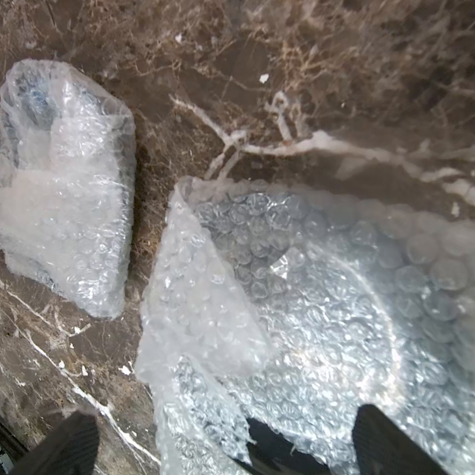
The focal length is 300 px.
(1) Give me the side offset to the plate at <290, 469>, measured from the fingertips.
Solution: right: 3.3 cm
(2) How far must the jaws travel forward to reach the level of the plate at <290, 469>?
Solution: approximately 3.1 cm
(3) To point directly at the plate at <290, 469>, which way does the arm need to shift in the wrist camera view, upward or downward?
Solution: down
